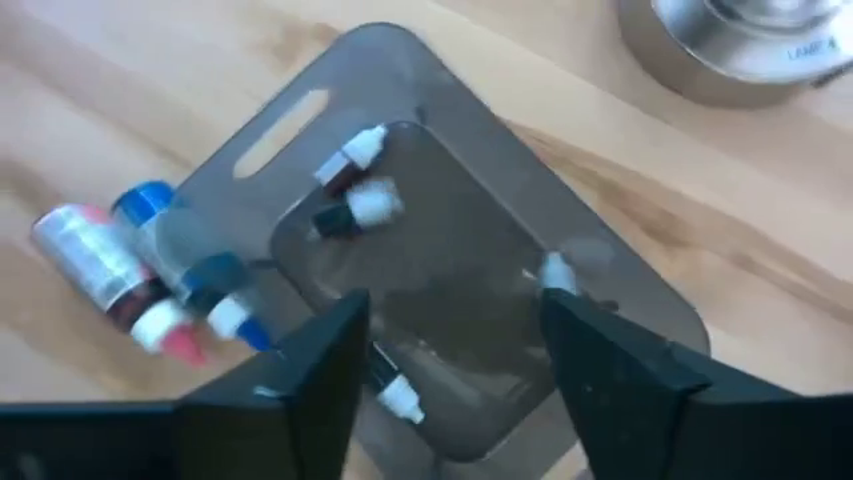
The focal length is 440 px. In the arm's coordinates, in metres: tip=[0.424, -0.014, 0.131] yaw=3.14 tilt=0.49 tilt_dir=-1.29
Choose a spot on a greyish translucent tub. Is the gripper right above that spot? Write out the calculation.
Greyish translucent tub: pixel (460, 254)
Spot straight below the gripper: (480, 300)
Gap right in the picture ≈ -0.011 m
Gap up in the picture ≈ 0.026 m
Picture right, in the arm's axes = (cos(yaw), sin(yaw)) = (cos(3.14), sin(3.14)) = (-1.000, 0.002)
Picture up, in the arm's axes = (-sin(yaw), cos(yaw)) = (-0.002, -1.000)
Move = gap right * picture right + gap up * picture up = -0.011 * (-1.000, 0.002) + 0.026 * (-0.002, -1.000) = (0.011, -0.026) m
New position = tip + move = (0.424, -0.014) + (0.011, -0.026) = (0.435, -0.040) m
Distance to move = sqrt(0.011^2 + (-0.026)^2) = 0.028 m
Lined up (within 0.02 m)? 0.028 >= 0.02, so no
